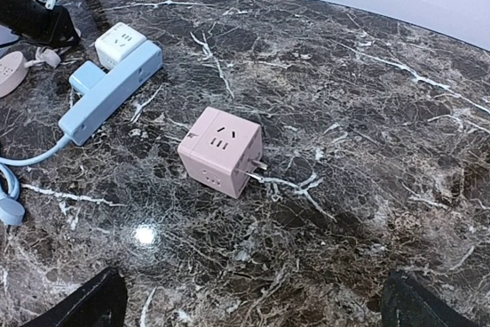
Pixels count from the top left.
From the camera's viewpoint, should the blue power strip be moved right or left to close the sideways gap to the pink cube plug?
right
Sweeping the blue power strip closer to the pink cube plug: fingers go on which side of the blue power strip, right or left, in the camera view?
left
